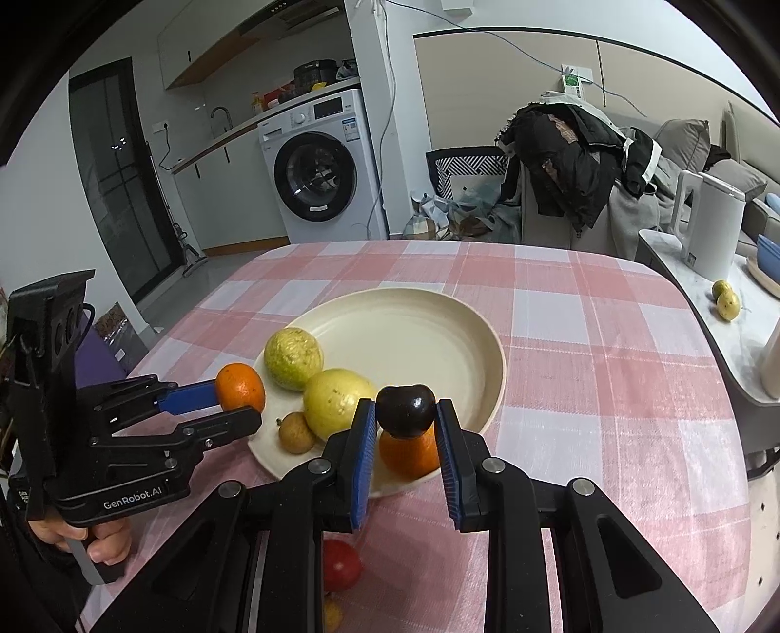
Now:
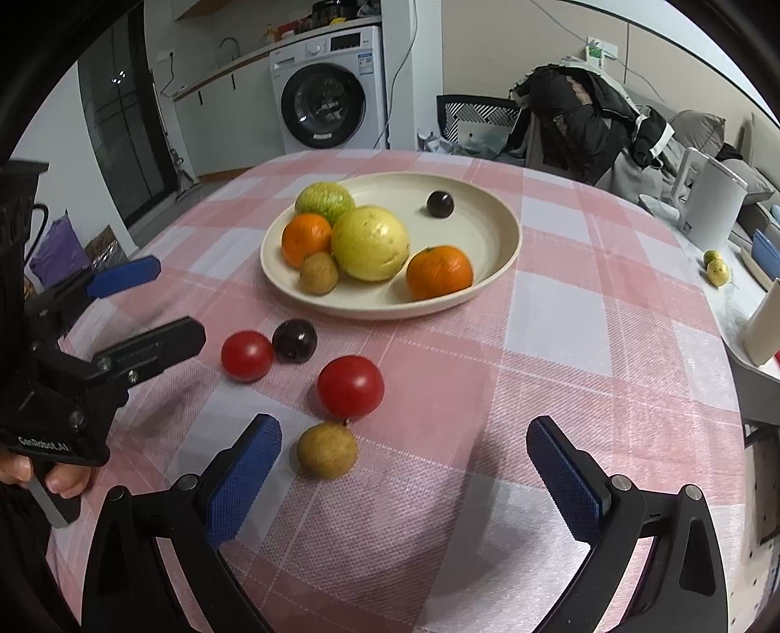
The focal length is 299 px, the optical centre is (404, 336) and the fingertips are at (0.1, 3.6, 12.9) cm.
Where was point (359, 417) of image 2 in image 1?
[342, 590]
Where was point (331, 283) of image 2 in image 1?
[307, 445]
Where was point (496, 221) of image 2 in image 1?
[480, 343]
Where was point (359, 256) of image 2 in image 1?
[327, 429]
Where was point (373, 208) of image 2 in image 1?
[339, 374]
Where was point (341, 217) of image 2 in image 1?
[308, 383]
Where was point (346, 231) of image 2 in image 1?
[313, 405]
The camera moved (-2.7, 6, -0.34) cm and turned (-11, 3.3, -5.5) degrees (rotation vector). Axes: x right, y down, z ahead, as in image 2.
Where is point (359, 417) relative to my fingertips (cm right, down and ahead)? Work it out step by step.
Same point in image 1: (342, 590)
Lens distortion: too large to triangulate
Depth by eye ≈ 12.5 cm
Right of the camera = (x - centre x) · depth / focal length = (359 - 404) · 12.5 / 299 = -1.9 cm
Down from the camera = (y - centre y) · depth / focal length = (417 - 336) · 12.5 / 299 = 3.4 cm
Offset = (right, down, depth) - fingertips = (-1.9, 3.4, 12.5) - (0.1, 3.6, 12.9) = (-2.0, -0.2, -0.4) cm
Would the fingertips close on that exact spot? maybe
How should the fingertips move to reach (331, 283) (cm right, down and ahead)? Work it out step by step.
Same point in image 1: (307, 445)
Lens distortion: too large to triangulate
Depth by eye ≈ 17.5 cm
Right of the camera ≈ -4.4 cm
Down from the camera ≈ -3.2 cm
Offset = (right, down, depth) - fingertips = (-4.4, -3.2, 17.5) - (0.1, 3.6, 12.9) = (-4.5, -6.8, 4.6) cm
Would the fingertips close on that exact spot? no
